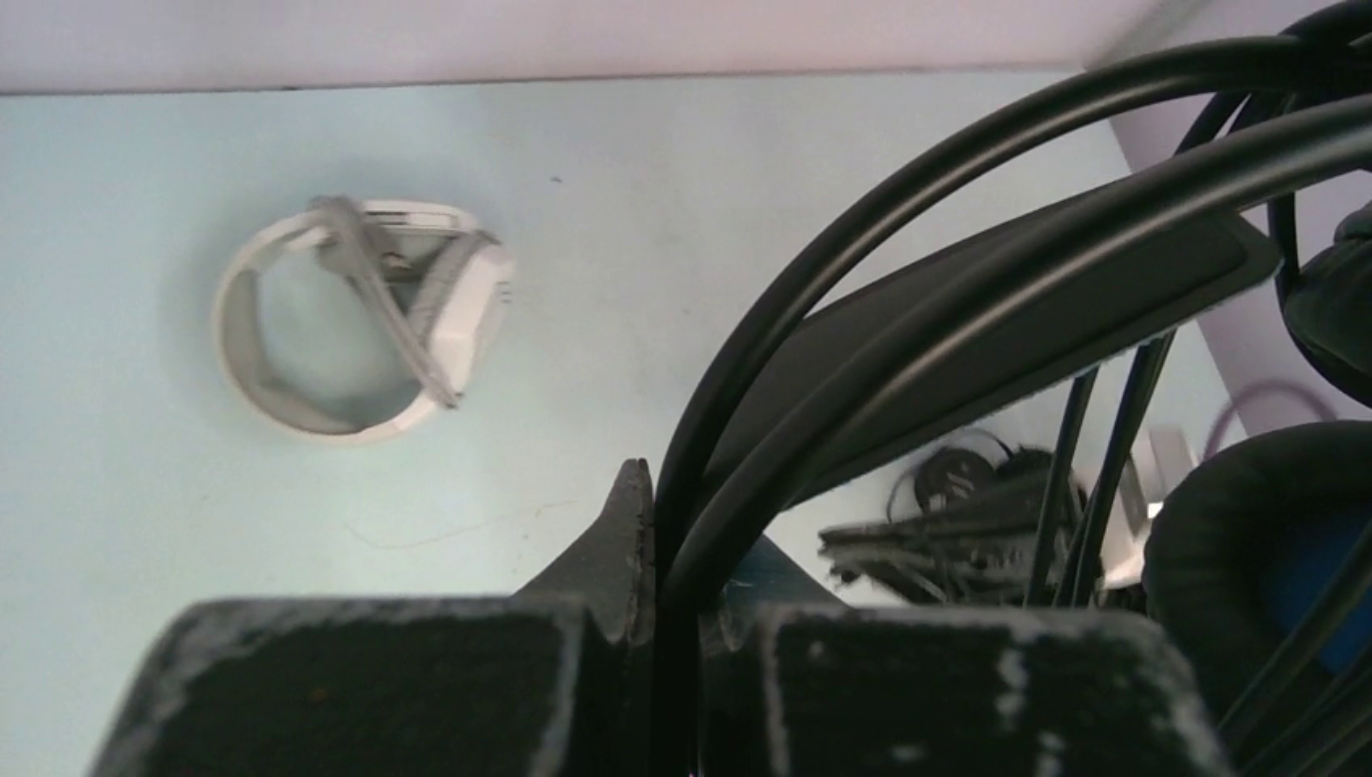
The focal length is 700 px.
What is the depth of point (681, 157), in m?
0.666
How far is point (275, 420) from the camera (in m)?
0.472
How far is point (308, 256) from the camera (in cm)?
55.0
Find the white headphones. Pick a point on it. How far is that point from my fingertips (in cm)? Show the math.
Where the fingertips would meet: at (679, 472), depth ≈ 14.9 cm
White headphones: at (440, 331), depth ≈ 47.0 cm
Forward = object depth − fingertip depth = 47.0 − 14.9 = 32.1 cm
Right of the fingertips ≈ -16.7 cm
Down from the fingertips ≈ -5.7 cm
Total distance = √(forward² + right² + down²) = √(32.1² + (-16.7)² + (-5.7)²) = 36.6 cm
